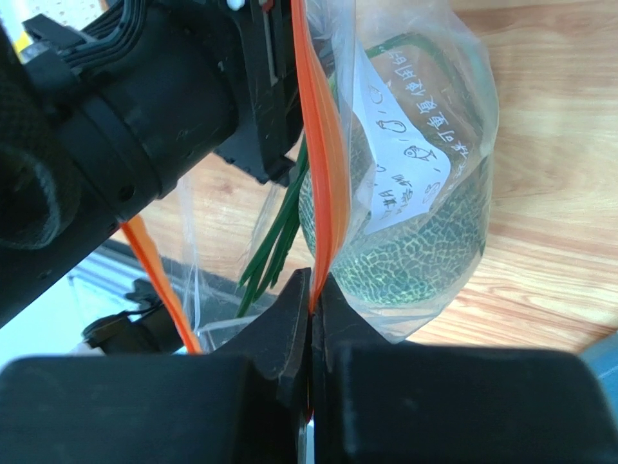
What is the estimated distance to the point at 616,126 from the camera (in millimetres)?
248

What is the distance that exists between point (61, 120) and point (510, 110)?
10.42 inches

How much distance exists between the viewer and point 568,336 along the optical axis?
30.7 centimetres

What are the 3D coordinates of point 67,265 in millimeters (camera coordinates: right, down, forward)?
(-73, 10, 125)

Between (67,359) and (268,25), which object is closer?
(67,359)

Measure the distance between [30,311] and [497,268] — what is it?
0.746 m

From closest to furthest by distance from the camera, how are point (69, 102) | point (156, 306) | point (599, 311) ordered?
point (69, 102), point (599, 311), point (156, 306)

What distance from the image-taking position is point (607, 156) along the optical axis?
0.837 ft

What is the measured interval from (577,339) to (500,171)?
13.9cm

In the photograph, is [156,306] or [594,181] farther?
[156,306]

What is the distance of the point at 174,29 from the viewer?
0.133 metres

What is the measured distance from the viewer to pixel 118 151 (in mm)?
123

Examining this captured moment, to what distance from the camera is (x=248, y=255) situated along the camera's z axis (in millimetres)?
468

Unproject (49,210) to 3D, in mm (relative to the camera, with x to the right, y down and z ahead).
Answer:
(-62, -5, 100)

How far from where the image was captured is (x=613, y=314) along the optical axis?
0.285m

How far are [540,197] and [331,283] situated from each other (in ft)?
0.727

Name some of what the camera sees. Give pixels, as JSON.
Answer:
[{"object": "grey-green leafy ball", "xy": [407, 256]}]

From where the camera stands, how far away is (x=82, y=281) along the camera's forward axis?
73.4 centimetres
